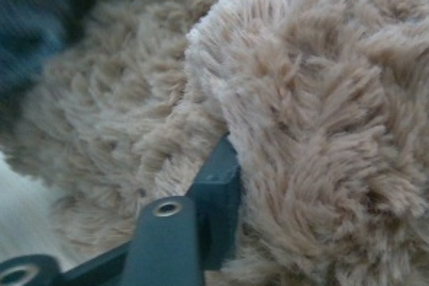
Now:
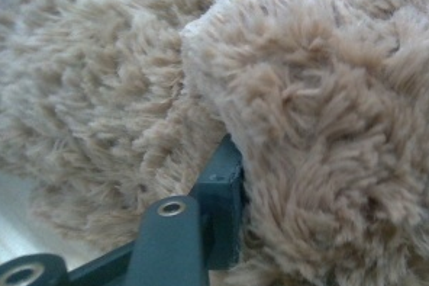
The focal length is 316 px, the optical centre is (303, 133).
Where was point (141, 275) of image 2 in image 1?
on the gripper
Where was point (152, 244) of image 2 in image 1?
on the gripper
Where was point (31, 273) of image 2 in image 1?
on the gripper
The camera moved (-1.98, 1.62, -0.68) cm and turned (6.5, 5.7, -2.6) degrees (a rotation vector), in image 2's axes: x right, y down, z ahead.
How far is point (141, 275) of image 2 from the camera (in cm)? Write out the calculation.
Same point in image 1: it moves with the camera, so can't triangulate
Depth by eye ≈ 5.2 cm
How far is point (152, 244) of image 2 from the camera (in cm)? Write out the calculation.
Same point in image 1: it moves with the camera, so can't triangulate
Depth by eye ≈ 5.8 cm
